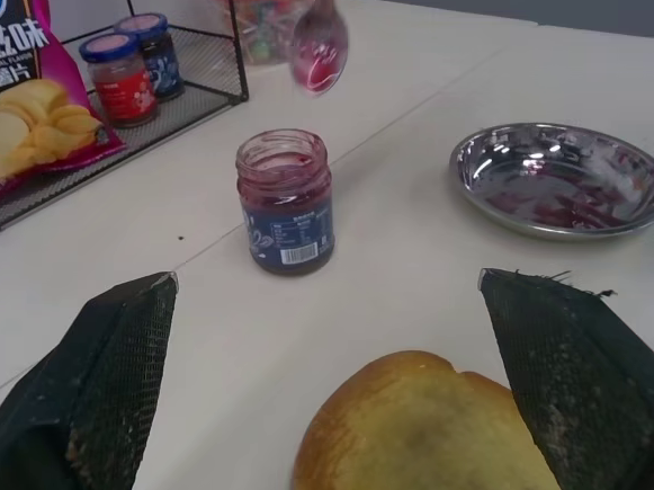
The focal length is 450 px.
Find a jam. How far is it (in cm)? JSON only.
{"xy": [283, 166], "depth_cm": 25.5}
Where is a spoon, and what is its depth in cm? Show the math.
Pixel: (320, 41)
Opposite edges: (294, 29), (346, 38)
Apparent span = √((346 − 294)² + (38 − 29)²) = 53 px
Real span ≈ 3.2 cm
Depth = focal length × real span ÷ apparent span = 450 × 3.2 ÷ 53 = 27.2 cm
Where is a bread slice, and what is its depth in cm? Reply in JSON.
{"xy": [414, 436], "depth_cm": 18.9}
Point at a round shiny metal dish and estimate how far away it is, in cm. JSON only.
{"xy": [549, 181], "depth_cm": 33.3}
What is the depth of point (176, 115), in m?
0.496
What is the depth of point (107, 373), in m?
0.066
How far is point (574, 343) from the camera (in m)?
0.069
